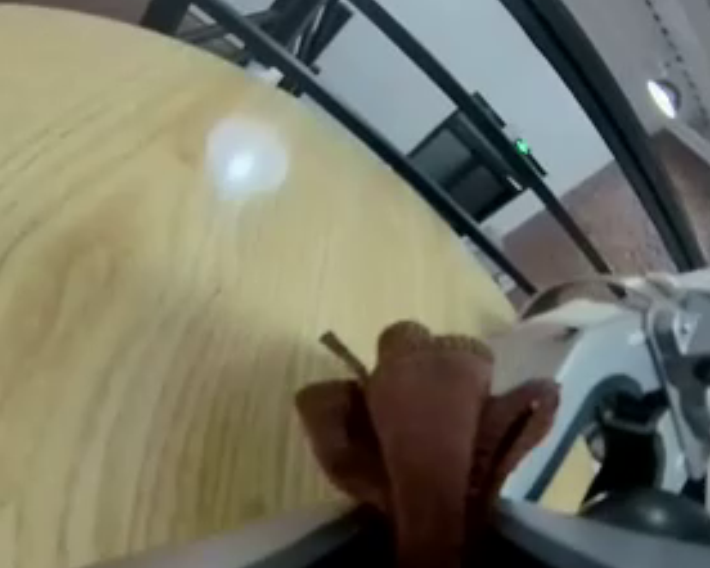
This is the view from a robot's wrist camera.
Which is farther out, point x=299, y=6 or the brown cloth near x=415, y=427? point x=299, y=6
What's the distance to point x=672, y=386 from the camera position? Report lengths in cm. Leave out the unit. 12.6
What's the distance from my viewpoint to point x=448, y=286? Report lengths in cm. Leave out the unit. 30.3
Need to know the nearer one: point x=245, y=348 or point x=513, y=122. point x=245, y=348
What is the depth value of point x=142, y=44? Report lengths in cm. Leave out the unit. 21.4
